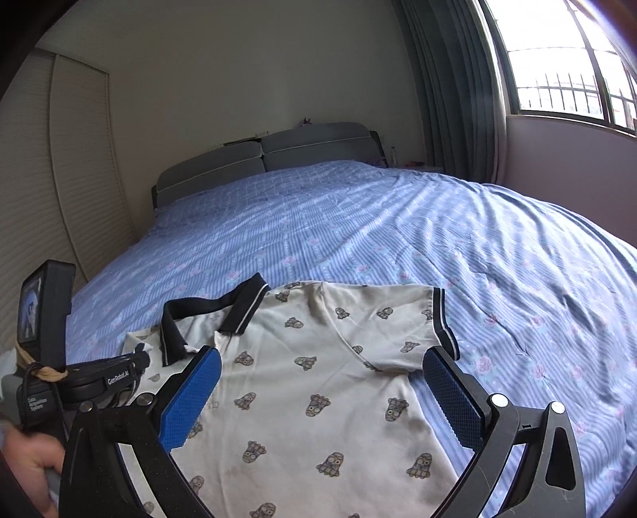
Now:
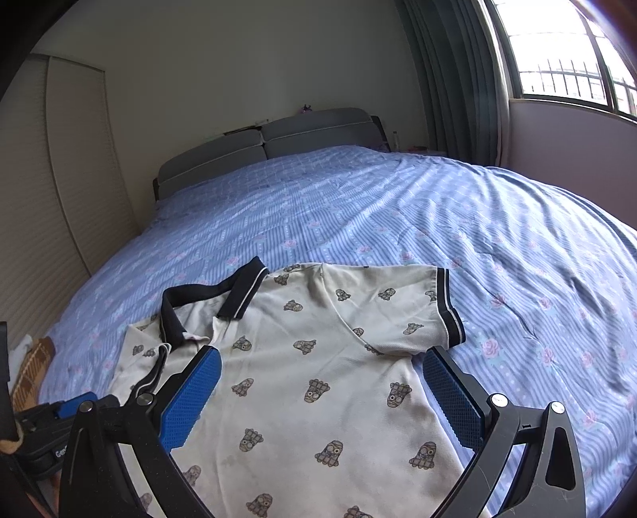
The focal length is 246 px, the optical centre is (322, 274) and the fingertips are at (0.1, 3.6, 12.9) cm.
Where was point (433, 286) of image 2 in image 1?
[430, 305]
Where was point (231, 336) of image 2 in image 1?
[232, 350]
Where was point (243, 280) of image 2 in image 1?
[244, 296]
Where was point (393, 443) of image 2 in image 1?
[392, 454]
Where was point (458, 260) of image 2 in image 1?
[454, 280]
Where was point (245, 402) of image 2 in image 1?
[248, 415]
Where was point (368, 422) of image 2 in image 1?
[368, 435]
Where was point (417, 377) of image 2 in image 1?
[413, 392]
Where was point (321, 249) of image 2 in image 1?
[321, 267]
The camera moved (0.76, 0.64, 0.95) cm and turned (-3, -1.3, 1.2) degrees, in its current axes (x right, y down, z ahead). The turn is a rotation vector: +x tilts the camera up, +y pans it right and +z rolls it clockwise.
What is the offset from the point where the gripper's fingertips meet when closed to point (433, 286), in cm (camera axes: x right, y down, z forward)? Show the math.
Match in image 1: (430, 305)
Lens distortion: small
With the camera's turn undone = (430, 305) rotated by (3, 1.3, -1.2) degrees = (437, 290)
Parallax in x = 437 − 433 = 4 px, too small to triangulate
Depth ≈ 26.1 cm
Right of the camera ≈ 12.8 cm
Down from the camera ≈ 1.3 cm
Offset = (right, down, depth) − fingertips = (12.8, 1.3, 26.1) − (0.1, 3.6, 12.9) = (12.7, -2.3, 13.2) cm
If I closed now, would that point be between the fingertips? no
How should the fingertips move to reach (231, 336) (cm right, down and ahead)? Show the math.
Match in image 1: (232, 350)
Lens distortion: small
With the camera's turn undone = (232, 350) rotated by (3, 1.3, -1.2) degrees = (241, 337)
Parallax in x = 241 − 231 = 10 px
Pixels from centre = 241 − 322 = -81 px
Depth = (focal length × move right − pixels from centre × move ahead) / parallax = (246 × 0.76 − (-81) × 0.95) / 10 = (186.96 − (-76.95)) / 10 = 263.91 / 10 = 26.4 cm
Right of the camera ≈ -10.5 cm
Down from the camera ≈ 7.1 cm
Offset = (right, down, depth) − fingertips = (-10.5, 7.1, 26.4) − (0.1, 3.6, 12.9) = (-10.6, 3.5, 13.5) cm
If I closed now, would that point be between the fingertips? no
